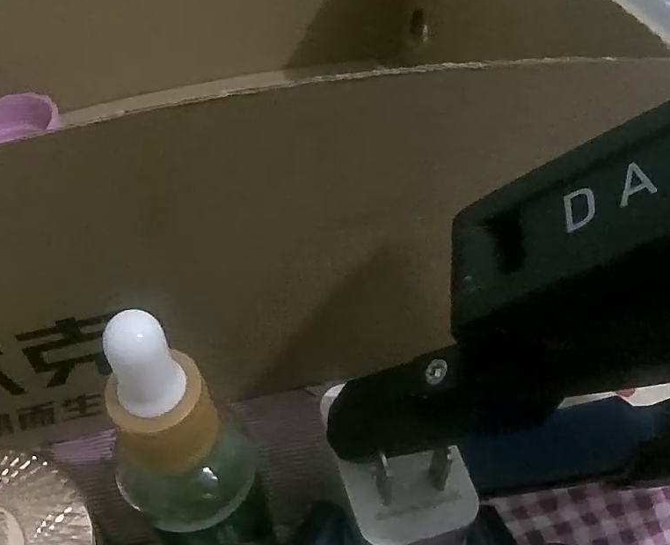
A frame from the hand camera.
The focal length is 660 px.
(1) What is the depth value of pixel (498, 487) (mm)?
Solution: 147mm
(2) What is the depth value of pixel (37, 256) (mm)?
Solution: 142mm
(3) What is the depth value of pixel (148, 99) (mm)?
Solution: 336mm
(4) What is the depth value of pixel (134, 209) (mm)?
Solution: 141mm
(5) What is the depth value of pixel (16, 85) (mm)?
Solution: 313mm
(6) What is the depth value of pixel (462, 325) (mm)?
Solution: 84mm
